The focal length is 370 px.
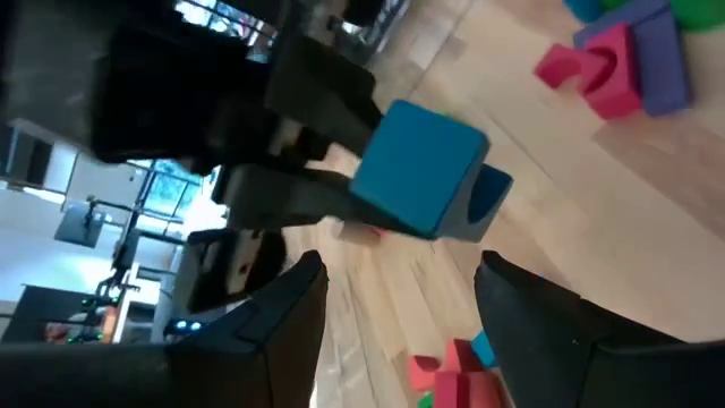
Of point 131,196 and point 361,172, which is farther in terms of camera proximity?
point 131,196

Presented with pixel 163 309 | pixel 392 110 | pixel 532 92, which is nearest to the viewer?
pixel 392 110

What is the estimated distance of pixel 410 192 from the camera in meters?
0.099

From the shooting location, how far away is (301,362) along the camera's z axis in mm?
78

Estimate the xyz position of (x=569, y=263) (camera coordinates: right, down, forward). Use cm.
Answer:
(15.7, 4.3, 28.1)

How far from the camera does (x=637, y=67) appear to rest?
0.872 feet

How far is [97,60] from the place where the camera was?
108mm

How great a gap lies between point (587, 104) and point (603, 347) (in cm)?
31.2

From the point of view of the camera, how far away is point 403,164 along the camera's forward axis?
0.101 meters

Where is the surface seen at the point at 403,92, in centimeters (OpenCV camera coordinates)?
(5.7, -17.3, 55.0)

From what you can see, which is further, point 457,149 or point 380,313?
point 380,313

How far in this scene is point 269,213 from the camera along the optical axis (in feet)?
0.492

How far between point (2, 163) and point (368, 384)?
4388mm

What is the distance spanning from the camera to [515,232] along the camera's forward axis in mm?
327

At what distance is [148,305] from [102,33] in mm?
3627

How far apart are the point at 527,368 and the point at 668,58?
284mm

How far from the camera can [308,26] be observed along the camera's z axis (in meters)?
0.152
